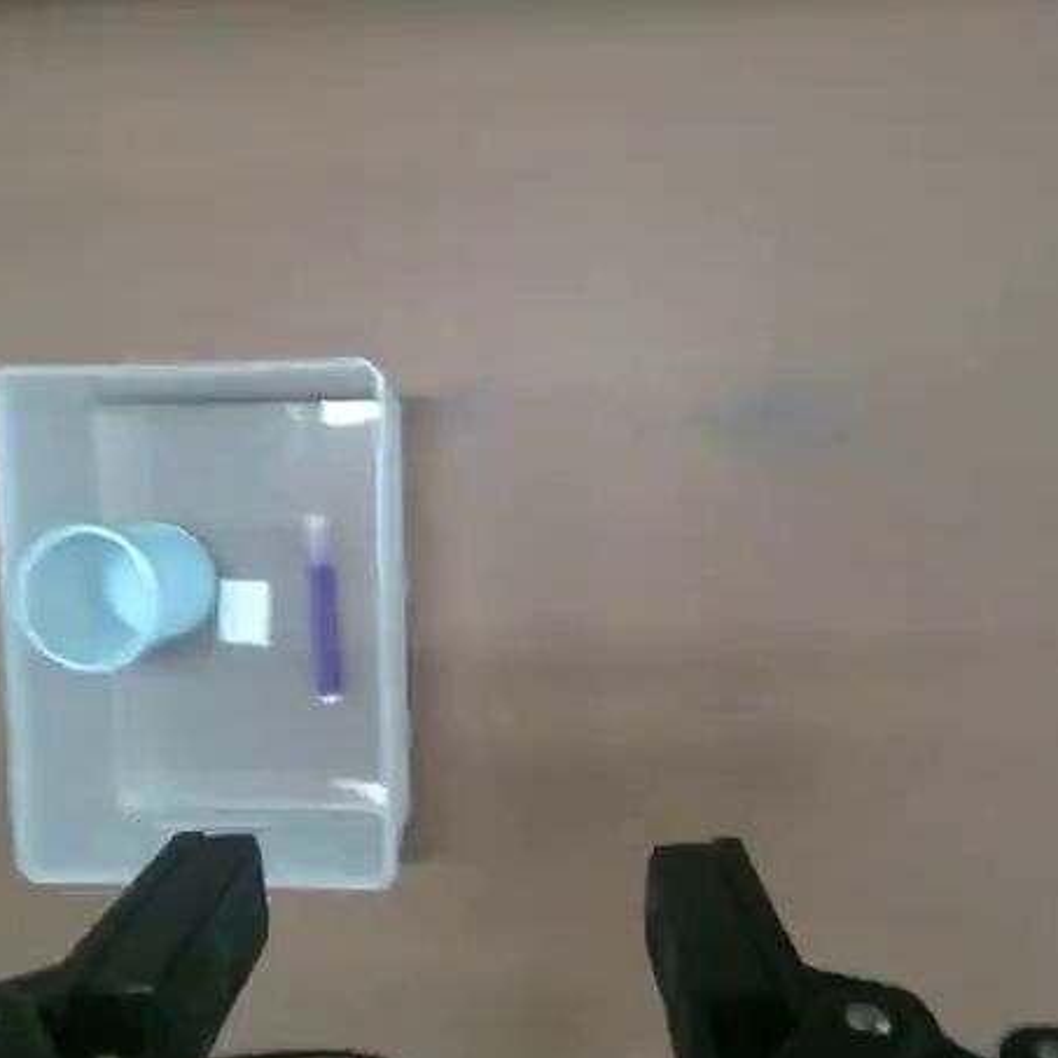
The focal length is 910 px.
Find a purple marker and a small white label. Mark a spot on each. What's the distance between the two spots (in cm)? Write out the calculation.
Purple marker: at (318, 550), depth: about 64.0 cm
Small white label: at (241, 596), depth: about 64.6 cm
Gap in the image plane: about 6.6 cm
Depth gap = 64.6 - 64.0 = 0.6 cm
Distance = sqrt(gap in the image plane^2 + depth gap^2) = sqrt(6.6^2 + 0.6^2) = 6.6 cm
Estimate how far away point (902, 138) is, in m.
0.596
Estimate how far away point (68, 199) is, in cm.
63.0
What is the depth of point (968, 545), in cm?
61.6
